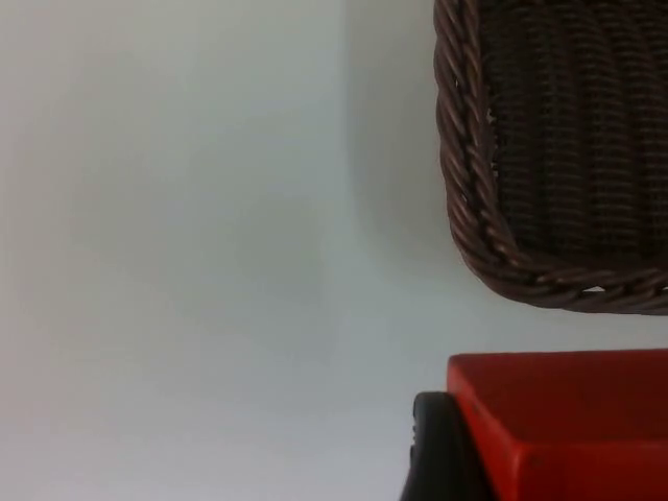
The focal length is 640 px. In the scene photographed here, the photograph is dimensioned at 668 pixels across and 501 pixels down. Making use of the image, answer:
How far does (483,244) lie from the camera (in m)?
0.220

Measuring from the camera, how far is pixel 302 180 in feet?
0.962

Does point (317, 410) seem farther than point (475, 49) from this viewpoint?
Yes

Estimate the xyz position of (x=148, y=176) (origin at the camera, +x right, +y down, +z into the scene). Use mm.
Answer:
(-84, -38, 286)

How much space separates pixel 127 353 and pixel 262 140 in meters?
0.111

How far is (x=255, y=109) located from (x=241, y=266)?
0.075 metres

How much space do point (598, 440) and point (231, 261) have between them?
0.721ft

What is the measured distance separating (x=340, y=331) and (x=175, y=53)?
150mm

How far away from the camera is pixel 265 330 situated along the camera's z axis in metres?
0.277

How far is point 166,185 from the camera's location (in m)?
0.286

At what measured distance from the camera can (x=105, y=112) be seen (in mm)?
291

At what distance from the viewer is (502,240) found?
219 millimetres

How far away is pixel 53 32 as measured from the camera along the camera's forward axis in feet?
0.971

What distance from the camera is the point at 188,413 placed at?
0.267m

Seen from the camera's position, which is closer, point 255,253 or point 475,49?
point 475,49

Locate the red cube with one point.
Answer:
[569,416]

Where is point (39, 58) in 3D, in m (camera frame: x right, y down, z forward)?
(-0.136, -0.092, 0.293)

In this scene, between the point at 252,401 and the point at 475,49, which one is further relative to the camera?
the point at 252,401
